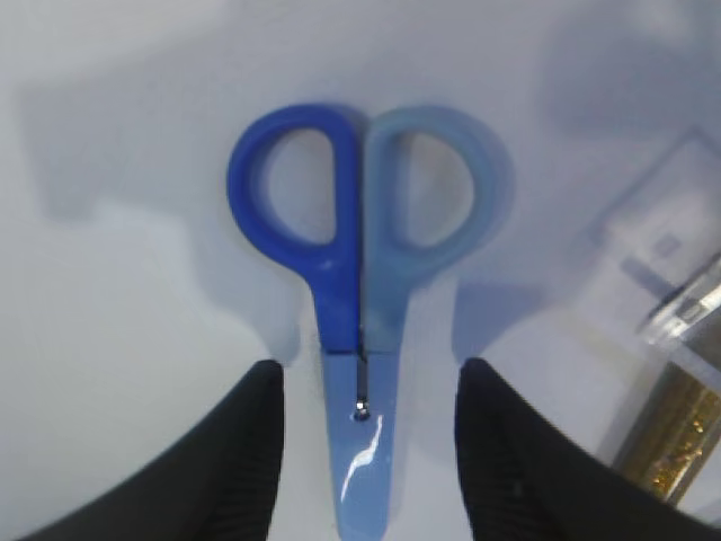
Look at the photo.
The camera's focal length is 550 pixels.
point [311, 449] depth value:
15 centimetres
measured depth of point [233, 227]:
12 centimetres
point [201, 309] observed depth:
13 centimetres
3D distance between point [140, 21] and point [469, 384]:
9 centimetres
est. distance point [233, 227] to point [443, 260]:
5 centimetres
